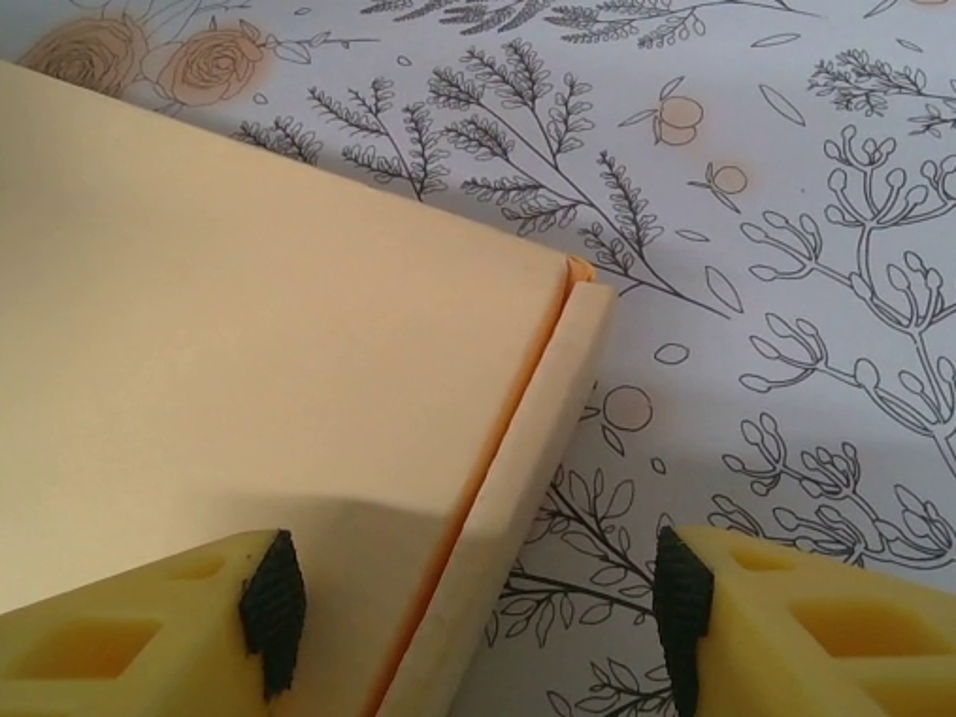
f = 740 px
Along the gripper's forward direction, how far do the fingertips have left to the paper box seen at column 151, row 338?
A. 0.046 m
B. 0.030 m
B
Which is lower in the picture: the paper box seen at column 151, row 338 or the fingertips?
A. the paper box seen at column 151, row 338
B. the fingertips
B
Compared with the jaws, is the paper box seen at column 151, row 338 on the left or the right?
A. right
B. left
B
